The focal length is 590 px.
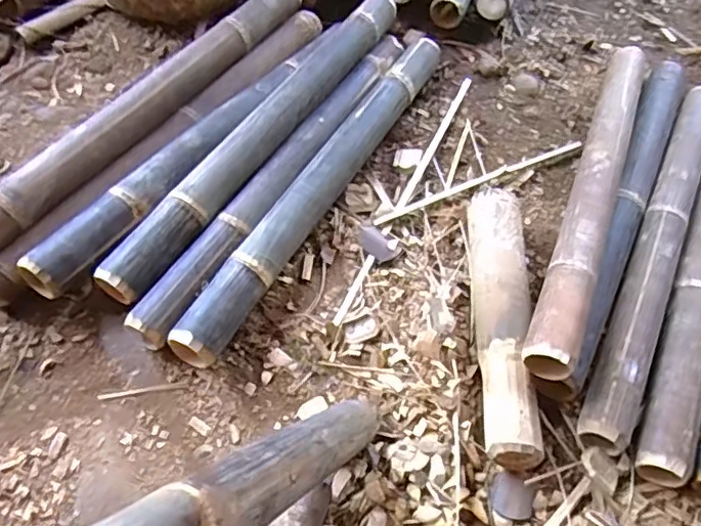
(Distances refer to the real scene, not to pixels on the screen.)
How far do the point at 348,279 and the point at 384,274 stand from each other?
0.049 m

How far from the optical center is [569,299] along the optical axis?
2.169 ft

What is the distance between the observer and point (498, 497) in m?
0.637

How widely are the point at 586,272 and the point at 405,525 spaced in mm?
350

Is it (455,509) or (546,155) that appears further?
(546,155)

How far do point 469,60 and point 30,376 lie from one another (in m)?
0.844

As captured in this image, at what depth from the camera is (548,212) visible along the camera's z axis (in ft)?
2.818

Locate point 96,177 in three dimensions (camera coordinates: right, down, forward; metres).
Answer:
(-0.338, -0.114, 0.804)

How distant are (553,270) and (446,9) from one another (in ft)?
1.979

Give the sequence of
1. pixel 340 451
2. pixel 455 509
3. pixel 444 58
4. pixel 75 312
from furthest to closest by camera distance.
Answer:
1. pixel 444 58
2. pixel 75 312
3. pixel 455 509
4. pixel 340 451

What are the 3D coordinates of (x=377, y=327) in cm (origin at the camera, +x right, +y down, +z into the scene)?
(3.4, 8.1, 73.5)

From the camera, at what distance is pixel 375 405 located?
0.699 m

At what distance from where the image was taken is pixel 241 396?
71.1 centimetres

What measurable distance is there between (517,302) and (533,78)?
50.5 centimetres

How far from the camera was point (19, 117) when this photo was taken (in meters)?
0.935

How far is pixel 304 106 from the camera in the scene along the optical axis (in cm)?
88.2

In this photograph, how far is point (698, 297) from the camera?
72.1cm

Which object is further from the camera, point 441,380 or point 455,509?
point 441,380

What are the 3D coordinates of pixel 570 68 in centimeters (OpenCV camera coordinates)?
(39.5, -34.9, 103.9)

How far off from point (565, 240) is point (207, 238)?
1.488 feet

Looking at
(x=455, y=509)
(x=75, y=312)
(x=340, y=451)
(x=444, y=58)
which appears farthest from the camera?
(x=444, y=58)

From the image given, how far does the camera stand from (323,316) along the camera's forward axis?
29.85 inches
